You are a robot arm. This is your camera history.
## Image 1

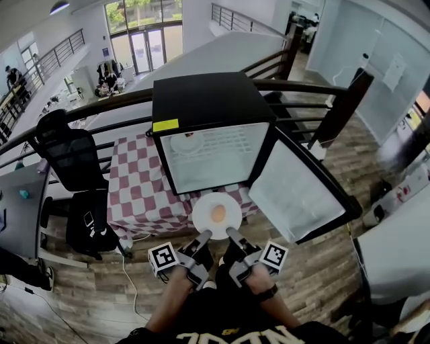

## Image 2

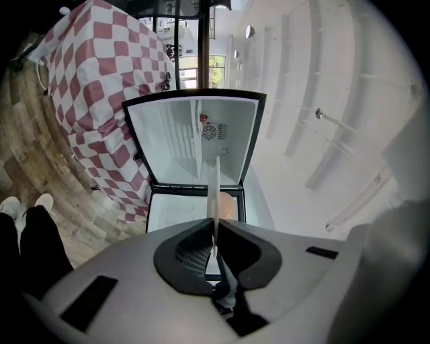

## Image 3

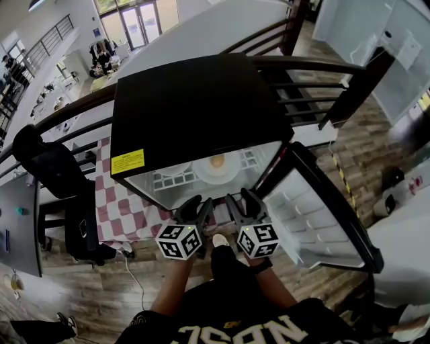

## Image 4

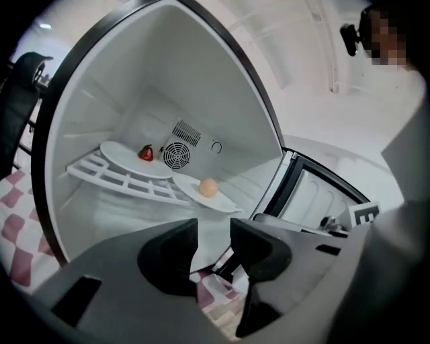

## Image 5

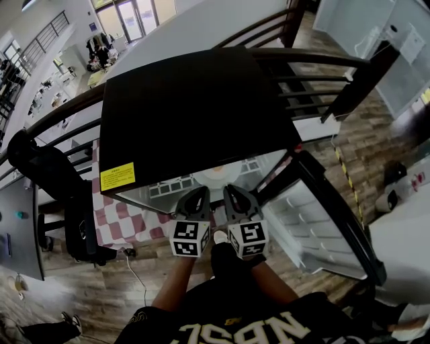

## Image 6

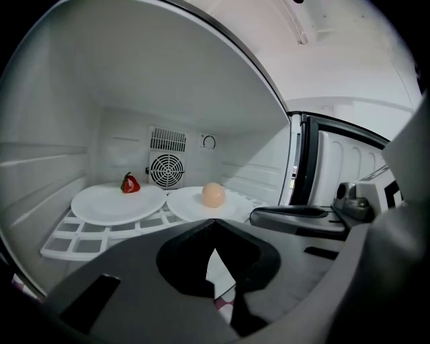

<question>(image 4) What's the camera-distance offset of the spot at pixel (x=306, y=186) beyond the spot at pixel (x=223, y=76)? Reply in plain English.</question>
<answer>From the camera, the spot at pixel (x=306, y=186) is more distant than the spot at pixel (x=223, y=76) by 101 mm.</answer>
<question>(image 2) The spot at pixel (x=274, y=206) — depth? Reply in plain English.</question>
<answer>Judging by eye, the spot at pixel (x=274, y=206) is 1888 mm from the camera.</answer>
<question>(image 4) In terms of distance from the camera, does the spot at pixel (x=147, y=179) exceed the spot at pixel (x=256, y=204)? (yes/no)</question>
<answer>No</answer>
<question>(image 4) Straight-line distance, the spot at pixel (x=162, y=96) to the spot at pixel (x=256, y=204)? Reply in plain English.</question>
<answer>The distance separating the spot at pixel (x=162, y=96) and the spot at pixel (x=256, y=204) is roughly 384 mm.</answer>
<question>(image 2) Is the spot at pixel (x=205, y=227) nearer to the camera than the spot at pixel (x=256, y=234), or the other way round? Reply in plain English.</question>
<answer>Of the spot at pixel (x=205, y=227) and the spot at pixel (x=256, y=234), the one nearer the lens is the spot at pixel (x=256, y=234).</answer>
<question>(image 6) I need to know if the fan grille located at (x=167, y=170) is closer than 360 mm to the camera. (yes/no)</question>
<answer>Yes</answer>
